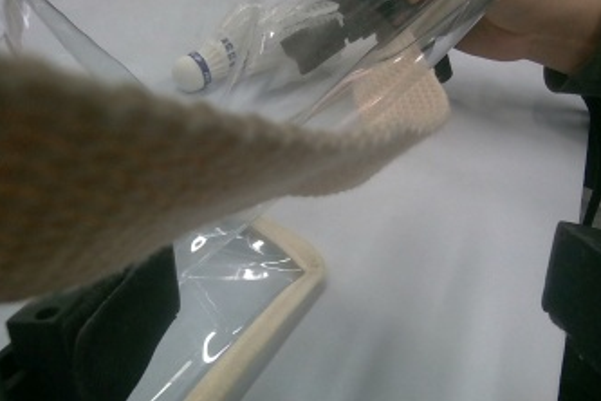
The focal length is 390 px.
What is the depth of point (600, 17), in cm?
28.3
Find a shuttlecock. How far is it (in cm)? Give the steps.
Pixel: (203, 65)
Edge pixels: (174, 80), (235, 50)
Size in the image = √((235 − 174)² + (80 − 50)²) = 68 px
Physical size ≈ 5.0 cm
Distance from the camera = focal length × physical size / size in the image = 390 × 5.0 / 68 = 28.7 cm
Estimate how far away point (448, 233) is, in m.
0.224
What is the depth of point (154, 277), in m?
0.081
